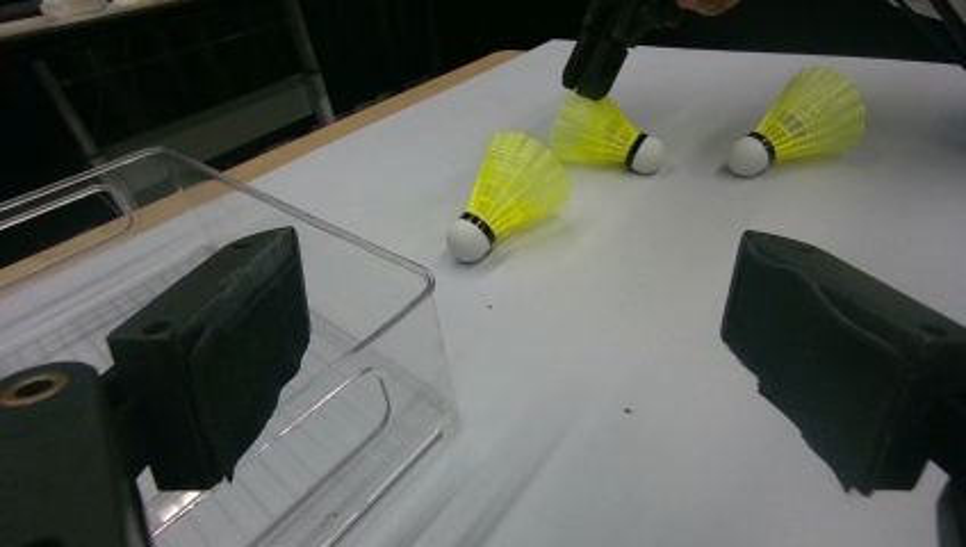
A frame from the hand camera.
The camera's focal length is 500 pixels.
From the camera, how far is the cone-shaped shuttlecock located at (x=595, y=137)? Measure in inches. about 14.8 inches
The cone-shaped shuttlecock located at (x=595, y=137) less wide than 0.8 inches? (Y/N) N
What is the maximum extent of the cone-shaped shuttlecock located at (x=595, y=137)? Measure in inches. about 3.3 inches
